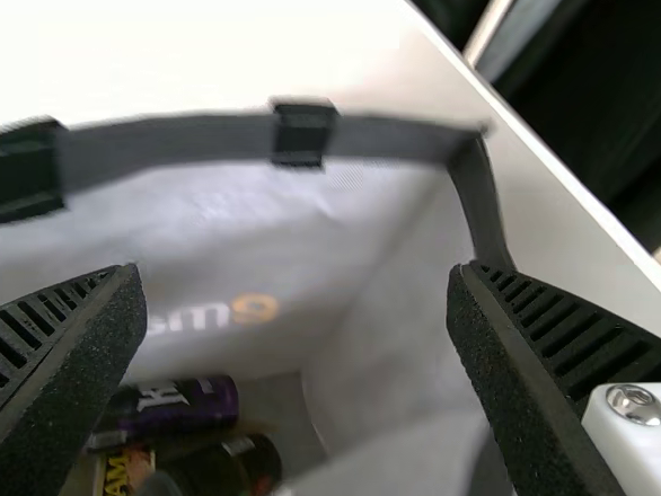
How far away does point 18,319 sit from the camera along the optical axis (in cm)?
8.4

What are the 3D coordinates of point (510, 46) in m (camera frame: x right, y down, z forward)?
(0.248, -0.278, 0.606)

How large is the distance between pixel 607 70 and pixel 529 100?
0.385 ft

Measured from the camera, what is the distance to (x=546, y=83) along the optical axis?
65.5 cm

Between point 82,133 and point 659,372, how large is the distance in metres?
0.167

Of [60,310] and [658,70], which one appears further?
[658,70]

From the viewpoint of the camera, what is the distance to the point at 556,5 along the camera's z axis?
0.560 meters

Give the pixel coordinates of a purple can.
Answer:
(175, 407)

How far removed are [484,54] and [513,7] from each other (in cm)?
6.9

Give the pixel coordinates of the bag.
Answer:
(395, 316)

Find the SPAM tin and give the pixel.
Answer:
(120,479)

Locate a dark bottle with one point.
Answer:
(220, 479)

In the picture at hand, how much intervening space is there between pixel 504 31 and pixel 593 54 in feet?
0.431

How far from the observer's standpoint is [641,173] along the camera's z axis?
630mm

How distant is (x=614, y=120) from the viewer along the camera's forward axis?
0.613 meters

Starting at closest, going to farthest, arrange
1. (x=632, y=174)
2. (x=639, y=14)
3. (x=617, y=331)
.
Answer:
1. (x=617, y=331)
2. (x=639, y=14)
3. (x=632, y=174)

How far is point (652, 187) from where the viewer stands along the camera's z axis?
2.076ft

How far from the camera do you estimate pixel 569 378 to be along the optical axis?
2.84 inches

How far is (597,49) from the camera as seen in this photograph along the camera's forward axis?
58.5cm

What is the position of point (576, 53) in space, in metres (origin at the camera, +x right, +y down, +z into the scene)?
(0.340, -0.268, 0.605)
